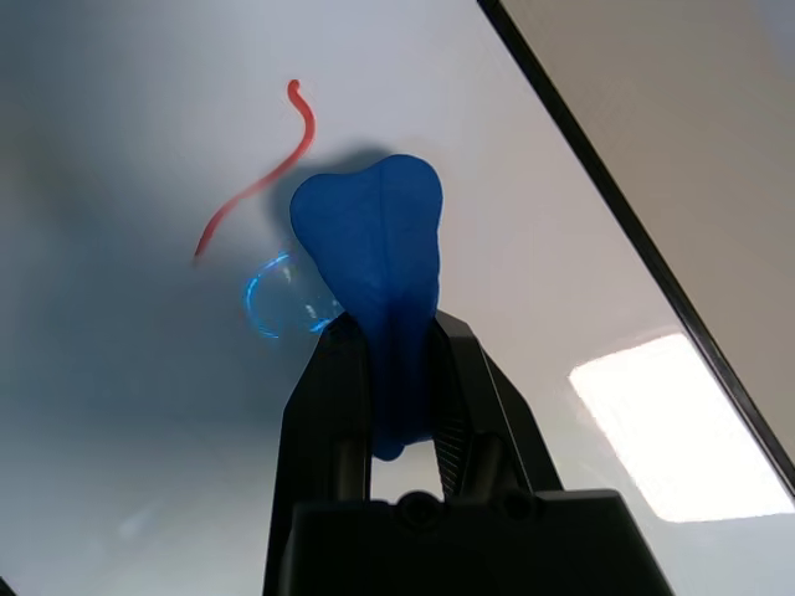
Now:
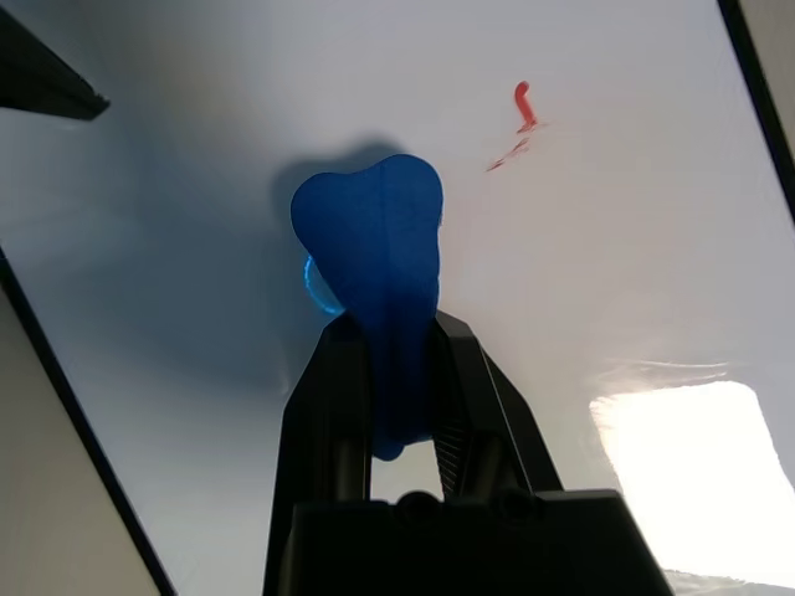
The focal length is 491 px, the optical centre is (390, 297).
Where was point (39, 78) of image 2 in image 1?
moved
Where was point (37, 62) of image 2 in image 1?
moved
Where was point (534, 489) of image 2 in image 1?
on the gripper
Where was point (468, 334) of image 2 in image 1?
on the gripper
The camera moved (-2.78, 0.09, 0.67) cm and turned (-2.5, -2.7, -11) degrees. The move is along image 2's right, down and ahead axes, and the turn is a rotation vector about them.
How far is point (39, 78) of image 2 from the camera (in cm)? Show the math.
In image 1: it moved, so can't triangulate
Depth by eye ≈ 7.9 cm
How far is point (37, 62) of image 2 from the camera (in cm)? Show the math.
In image 1: it moved, so can't triangulate
Depth by eye ≈ 7.8 cm
